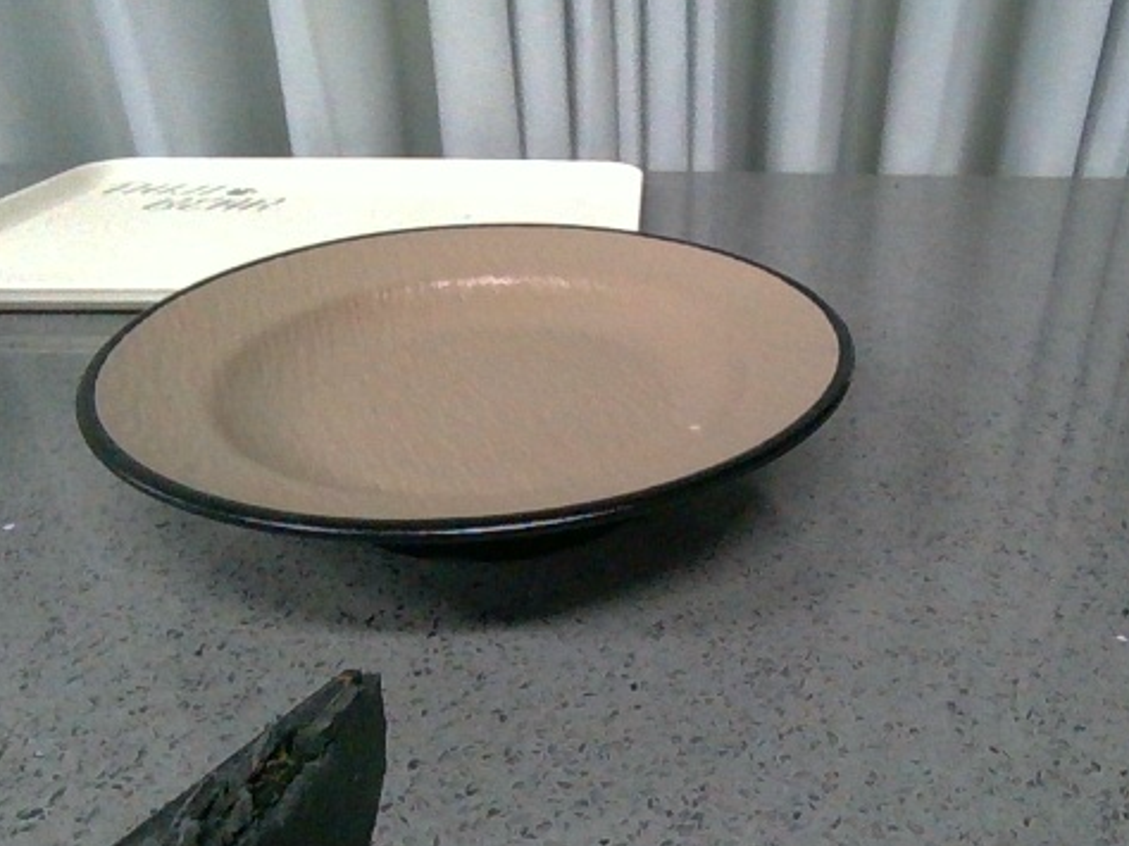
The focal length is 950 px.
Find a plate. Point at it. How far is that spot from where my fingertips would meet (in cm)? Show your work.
Where the fingertips would meet: pixel (742, 701), depth ≈ 10.0 cm
Plate: pixel (446, 387), depth ≈ 32.6 cm
Forward = object depth − fingertip depth = 32.6 − 10.0 = 22.6 cm
Right of the fingertips ≈ -8.4 cm
Down from the fingertips ≈ -5.7 cm
Straight-line distance = √(forward² + right² + down²) = √(22.6² + (-8.4)² + (-5.7)²) = 24.8 cm
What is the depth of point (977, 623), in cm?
25.0
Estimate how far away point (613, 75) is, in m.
0.67
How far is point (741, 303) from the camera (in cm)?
33.3
